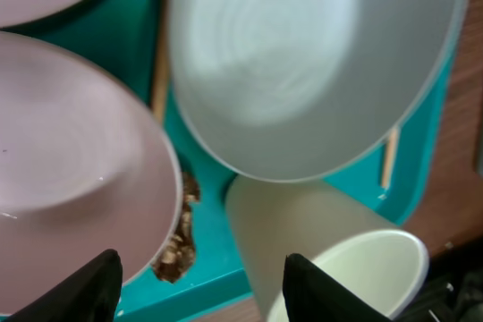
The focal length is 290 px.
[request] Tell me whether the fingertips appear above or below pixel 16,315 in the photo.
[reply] above
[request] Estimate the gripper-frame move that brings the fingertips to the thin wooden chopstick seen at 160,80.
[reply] left 2.0 cm, then up 4.6 cm, then forward 7.2 cm
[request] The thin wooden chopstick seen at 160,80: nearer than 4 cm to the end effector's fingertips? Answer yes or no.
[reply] no
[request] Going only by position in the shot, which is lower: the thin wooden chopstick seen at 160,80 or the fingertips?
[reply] the fingertips
